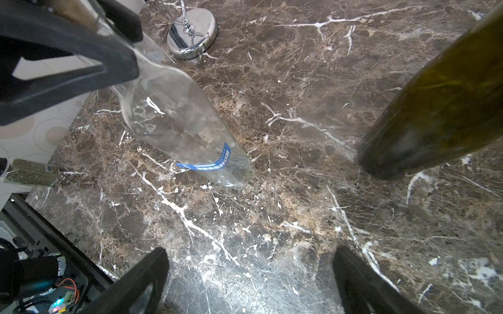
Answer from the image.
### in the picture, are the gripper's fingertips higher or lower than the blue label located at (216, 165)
lower

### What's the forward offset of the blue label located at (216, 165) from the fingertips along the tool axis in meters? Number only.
0.102

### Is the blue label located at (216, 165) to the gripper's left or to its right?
left

